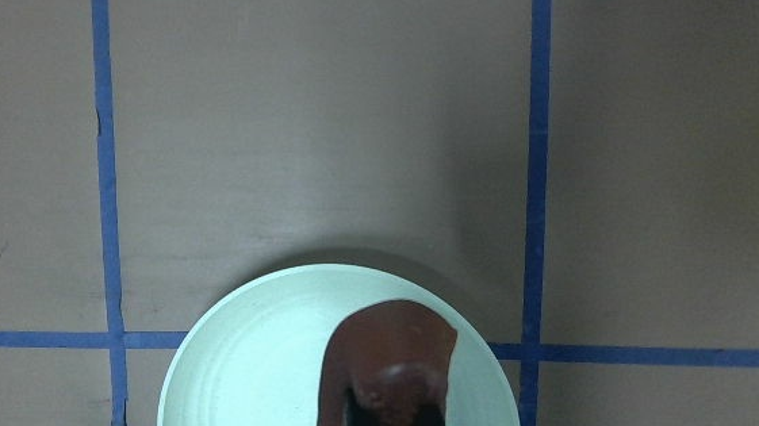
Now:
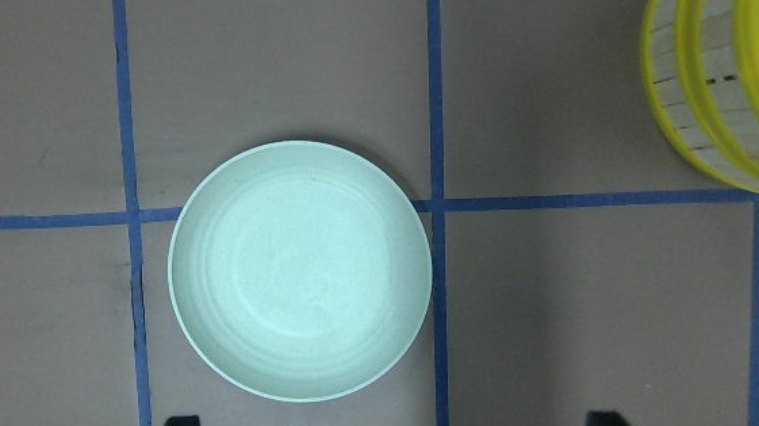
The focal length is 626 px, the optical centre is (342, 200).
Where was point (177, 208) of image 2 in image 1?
[175, 334]
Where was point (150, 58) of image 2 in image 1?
[143, 132]
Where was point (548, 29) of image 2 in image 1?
[707, 115]
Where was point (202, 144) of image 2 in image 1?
[209, 249]
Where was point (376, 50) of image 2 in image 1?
[455, 134]
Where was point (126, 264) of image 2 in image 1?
[106, 400]
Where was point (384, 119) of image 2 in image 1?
[462, 230]
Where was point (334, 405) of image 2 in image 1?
out of view
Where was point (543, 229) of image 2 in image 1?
[678, 392]
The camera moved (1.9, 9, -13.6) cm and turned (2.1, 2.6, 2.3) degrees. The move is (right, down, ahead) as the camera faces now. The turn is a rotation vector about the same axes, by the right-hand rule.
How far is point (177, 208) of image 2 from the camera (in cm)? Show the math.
In image 1: (175, 334)
Lens distortion: small
Without the rotation = (175, 334) rotated by (-2.1, -2.6, -2.3) degrees = (149, 367)
Disparity in y = 367 − 208 = 159 px
Pixels from centre = 367 − 200 = 167 px
Depth = (focal length × move down − pixels from centre × move ahead) / disparity = (626 × 9 − 167 × (-13.6)) / 159 = (5634 − (-2271.2)) / 159 = 7905.2 / 159 = 49.7 cm
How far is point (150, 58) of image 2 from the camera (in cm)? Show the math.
In image 1: (143, 132)
Lens distortion: small
Without the rotation = (143, 132) rotated by (-2.1, -2.6, -2.3) degrees = (110, 163)
Disparity in y = 163 − 58 = 105 px
Pixels from centre = 163 − 200 = -37 px
Depth = (focal length × move down − pixels from centre × move ahead) / disparity = (626 × 9 − (-37) × (-13.6)) / 105 = (5634 − 503.2) / 105 = 5130.8 / 105 = 48.9 cm
